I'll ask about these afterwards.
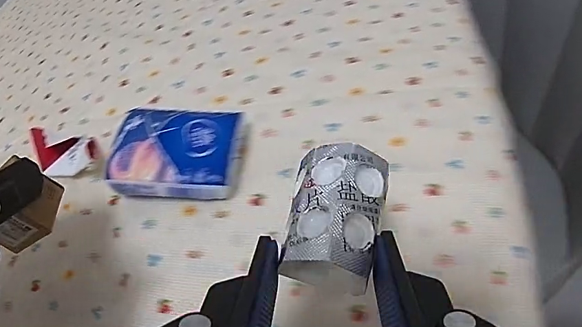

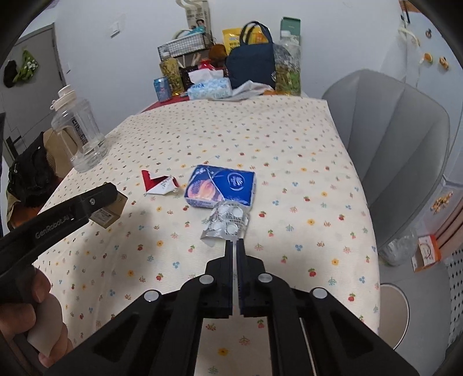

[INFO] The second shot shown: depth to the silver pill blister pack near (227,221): 16 centimeters
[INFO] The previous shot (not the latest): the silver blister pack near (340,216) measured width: 3 centimeters
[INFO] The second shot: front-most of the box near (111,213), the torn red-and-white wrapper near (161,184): the box
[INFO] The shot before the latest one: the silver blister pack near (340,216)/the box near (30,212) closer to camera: the silver blister pack
